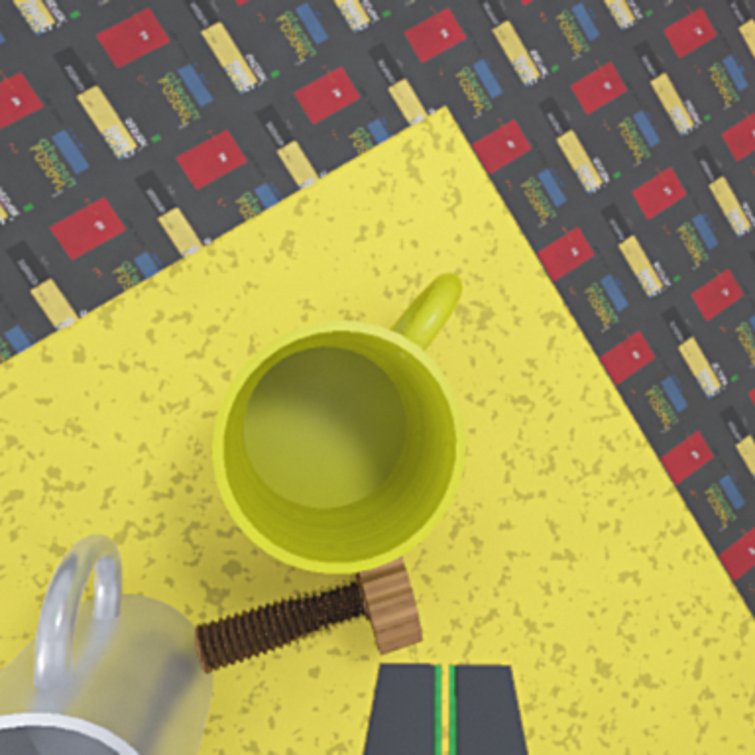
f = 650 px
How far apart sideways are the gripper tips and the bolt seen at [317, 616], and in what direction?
4.7 centimeters to the left or so.
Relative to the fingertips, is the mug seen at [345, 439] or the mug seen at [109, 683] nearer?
The mug seen at [109, 683] is the nearer one.
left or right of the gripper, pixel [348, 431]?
Left for pixel [348, 431].
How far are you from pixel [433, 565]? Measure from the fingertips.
20.2 centimeters.
